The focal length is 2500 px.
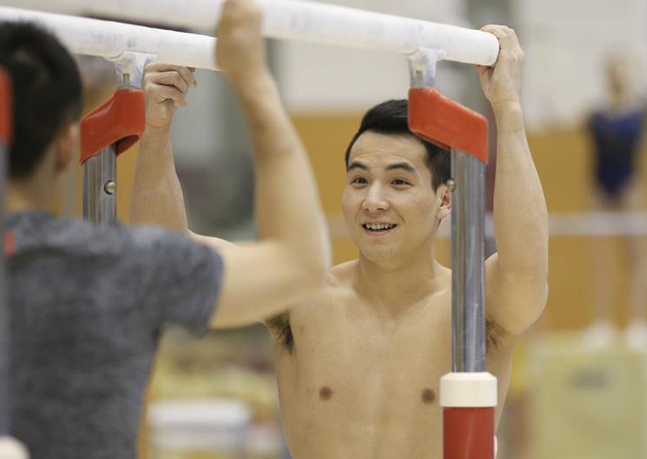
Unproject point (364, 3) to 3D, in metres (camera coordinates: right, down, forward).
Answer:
(0.34, -1.87, 20.69)

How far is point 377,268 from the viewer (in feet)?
18.6

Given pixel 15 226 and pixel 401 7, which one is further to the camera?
pixel 401 7

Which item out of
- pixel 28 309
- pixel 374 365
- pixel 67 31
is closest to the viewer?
pixel 28 309

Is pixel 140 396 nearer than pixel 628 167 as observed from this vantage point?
Yes

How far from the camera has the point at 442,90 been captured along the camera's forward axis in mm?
15767

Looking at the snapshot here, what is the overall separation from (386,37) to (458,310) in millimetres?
524

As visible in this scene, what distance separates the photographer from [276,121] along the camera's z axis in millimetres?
3349

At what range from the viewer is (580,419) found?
14.8 metres

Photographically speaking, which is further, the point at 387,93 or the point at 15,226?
the point at 387,93

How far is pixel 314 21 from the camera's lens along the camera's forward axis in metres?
3.86

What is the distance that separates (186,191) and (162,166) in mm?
12599

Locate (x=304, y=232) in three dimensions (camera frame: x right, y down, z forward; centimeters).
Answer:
(-2, 0, 331)

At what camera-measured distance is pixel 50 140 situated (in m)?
3.20

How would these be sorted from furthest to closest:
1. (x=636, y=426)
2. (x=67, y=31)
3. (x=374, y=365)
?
(x=636, y=426) → (x=374, y=365) → (x=67, y=31)

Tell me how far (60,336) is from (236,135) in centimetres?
1760

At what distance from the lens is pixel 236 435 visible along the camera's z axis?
15228 mm

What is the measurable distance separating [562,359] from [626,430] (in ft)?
1.98

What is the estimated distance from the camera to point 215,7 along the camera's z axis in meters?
3.46

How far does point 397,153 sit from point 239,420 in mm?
9559

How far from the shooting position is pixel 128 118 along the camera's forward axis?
187 inches

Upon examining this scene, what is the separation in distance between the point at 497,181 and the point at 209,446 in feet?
34.1

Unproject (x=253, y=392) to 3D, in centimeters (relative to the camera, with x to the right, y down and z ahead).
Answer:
(-46, 106, 1623)
